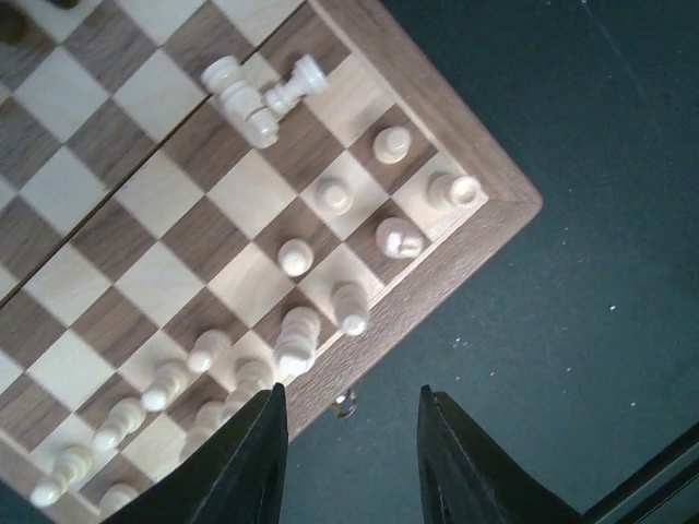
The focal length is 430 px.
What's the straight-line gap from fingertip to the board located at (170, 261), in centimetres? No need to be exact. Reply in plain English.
About 14 centimeters.

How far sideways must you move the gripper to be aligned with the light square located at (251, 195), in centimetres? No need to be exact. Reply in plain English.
5 centimeters to the left to line up with the light square located at (251, 195).

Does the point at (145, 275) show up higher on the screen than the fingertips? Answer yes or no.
Yes.

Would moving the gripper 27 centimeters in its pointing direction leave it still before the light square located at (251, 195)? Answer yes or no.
No.

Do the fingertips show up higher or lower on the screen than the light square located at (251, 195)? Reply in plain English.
In the picture, the fingertips appear lower than the light square located at (251, 195).

